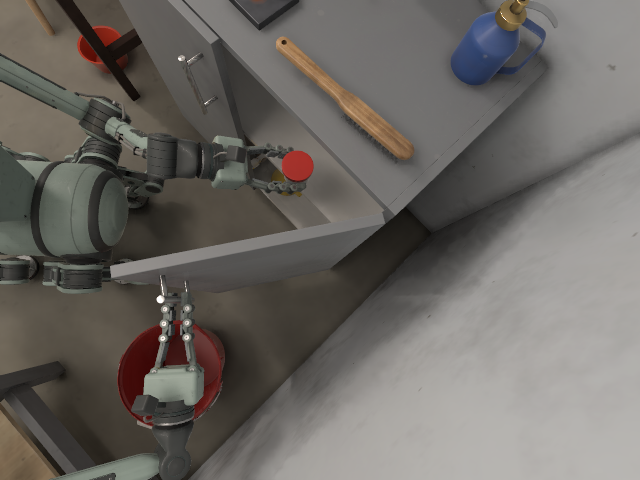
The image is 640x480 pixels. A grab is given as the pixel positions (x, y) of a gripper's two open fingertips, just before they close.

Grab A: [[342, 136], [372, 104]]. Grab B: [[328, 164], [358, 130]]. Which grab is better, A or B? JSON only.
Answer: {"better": "A", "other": "finger_hits_object"}

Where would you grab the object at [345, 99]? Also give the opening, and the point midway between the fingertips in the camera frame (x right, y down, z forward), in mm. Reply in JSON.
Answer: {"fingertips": [[334, 130], [341, 83]], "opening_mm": 84, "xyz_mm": [28, -209, 528]}

